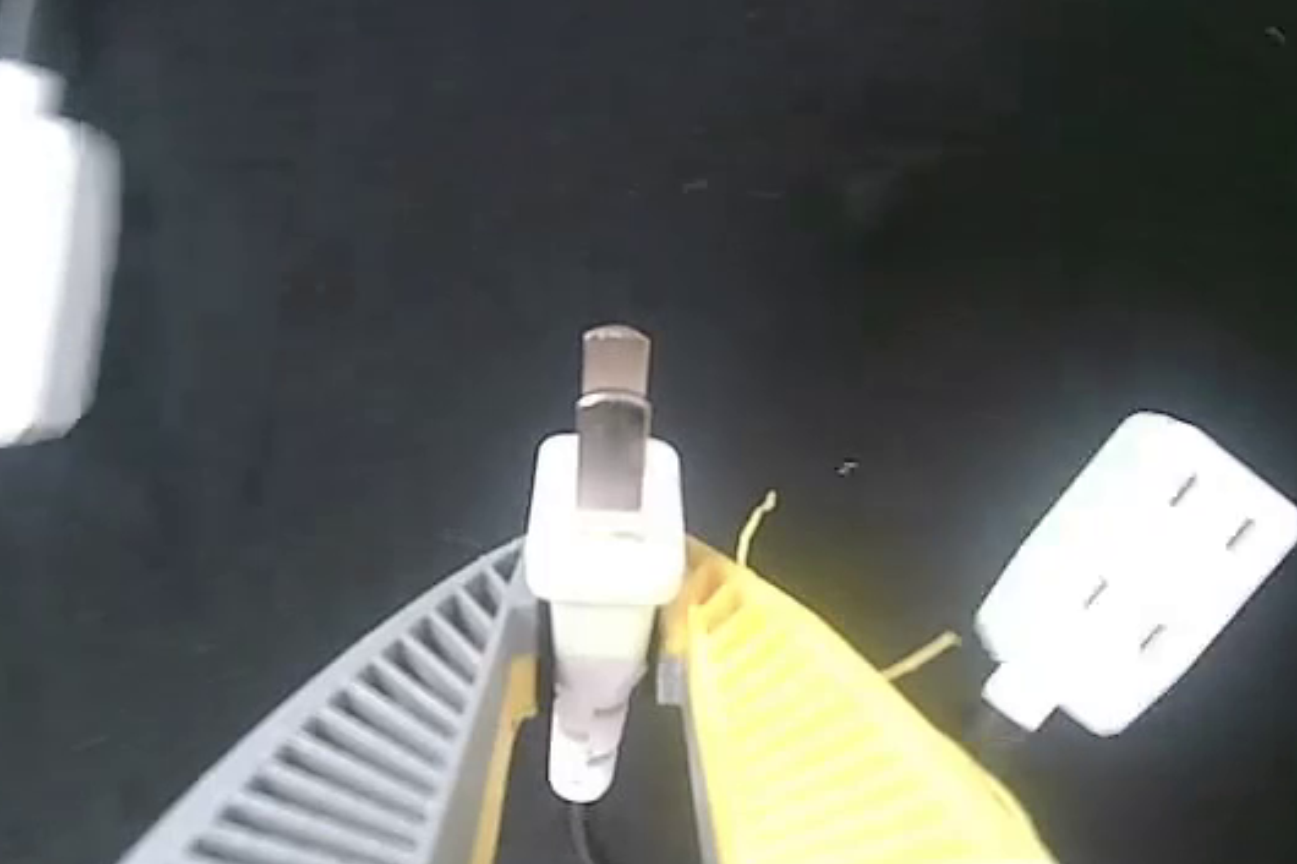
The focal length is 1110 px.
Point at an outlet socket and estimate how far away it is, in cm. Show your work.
Pixel: (1144, 571)
Opposite edges: (1011, 721), (1232, 456)
Size in the image = sqrt((1232 - 1011)^2 + (721 - 456)^2) = 345 px
True size: about 5.9 cm
Depth = focal length * true size / size in the image = 1110 * 5.9 / 345 = 19.0 cm
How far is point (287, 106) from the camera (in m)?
0.197
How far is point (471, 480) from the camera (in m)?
0.200
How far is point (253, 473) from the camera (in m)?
0.200
